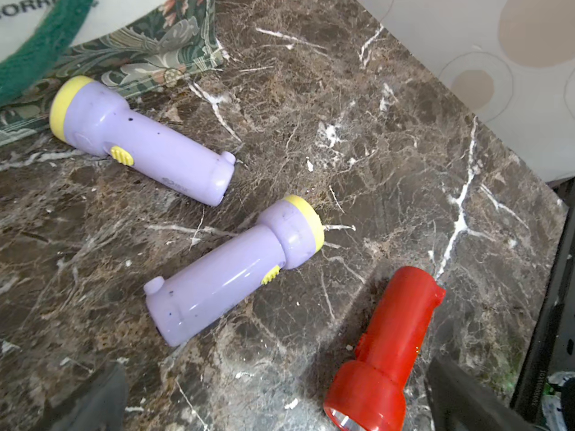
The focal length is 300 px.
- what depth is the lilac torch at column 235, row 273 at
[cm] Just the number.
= 18.9
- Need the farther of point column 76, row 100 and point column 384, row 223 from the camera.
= point column 384, row 223
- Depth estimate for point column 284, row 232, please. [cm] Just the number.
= 20.5
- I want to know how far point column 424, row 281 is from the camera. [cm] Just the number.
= 23.9
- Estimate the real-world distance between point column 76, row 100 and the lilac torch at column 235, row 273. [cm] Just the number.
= 14.5
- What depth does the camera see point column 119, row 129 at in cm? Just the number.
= 19.6
